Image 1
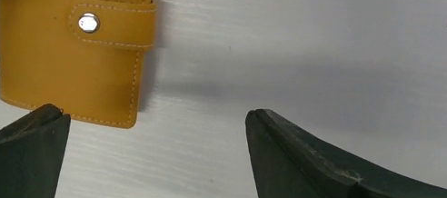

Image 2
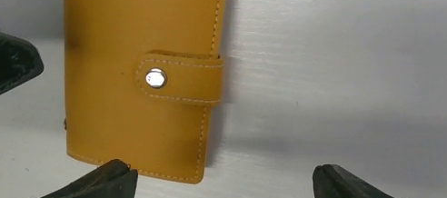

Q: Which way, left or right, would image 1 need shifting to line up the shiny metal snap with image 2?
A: right
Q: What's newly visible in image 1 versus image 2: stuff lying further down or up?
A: down
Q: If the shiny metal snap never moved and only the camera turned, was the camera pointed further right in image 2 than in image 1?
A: no
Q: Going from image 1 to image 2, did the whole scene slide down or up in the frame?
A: down
